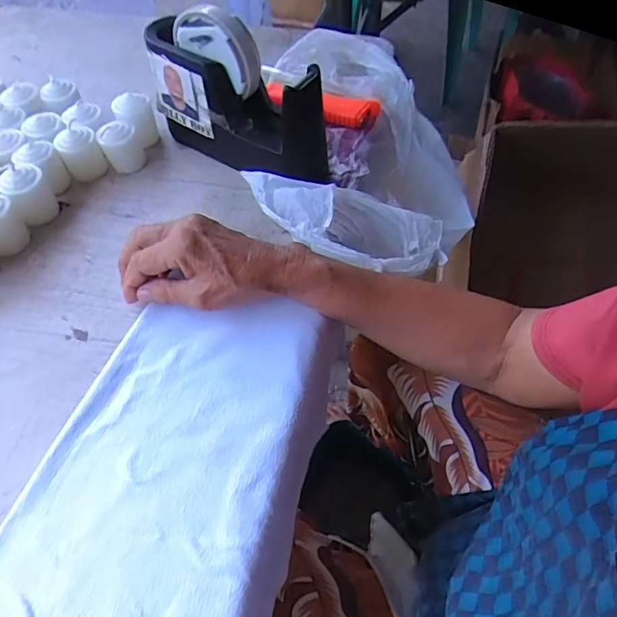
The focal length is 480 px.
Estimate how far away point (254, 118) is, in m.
0.411
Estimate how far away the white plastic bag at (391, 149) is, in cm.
48.1
